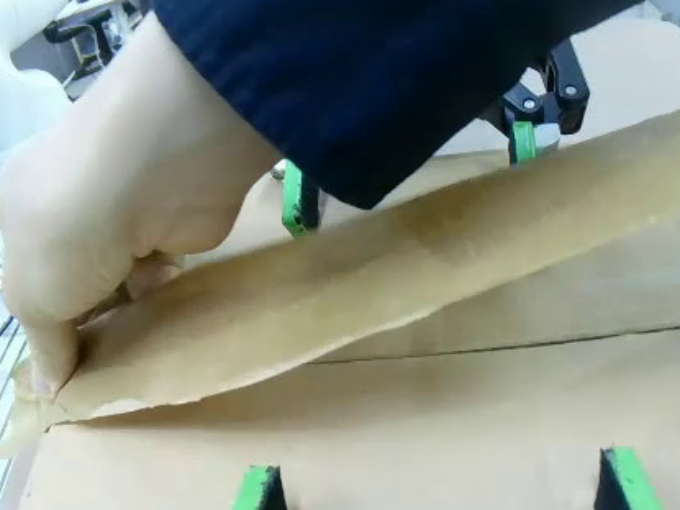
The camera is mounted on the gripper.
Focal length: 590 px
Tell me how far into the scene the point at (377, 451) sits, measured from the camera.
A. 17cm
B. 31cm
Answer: A
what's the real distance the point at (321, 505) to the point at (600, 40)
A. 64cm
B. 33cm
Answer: A
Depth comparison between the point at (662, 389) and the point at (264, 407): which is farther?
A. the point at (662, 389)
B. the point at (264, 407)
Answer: B
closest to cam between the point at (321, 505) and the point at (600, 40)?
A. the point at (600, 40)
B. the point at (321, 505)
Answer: B
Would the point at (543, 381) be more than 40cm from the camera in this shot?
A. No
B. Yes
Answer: A
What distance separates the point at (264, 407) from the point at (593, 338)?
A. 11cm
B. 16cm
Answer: A
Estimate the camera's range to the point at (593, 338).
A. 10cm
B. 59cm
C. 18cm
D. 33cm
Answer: C
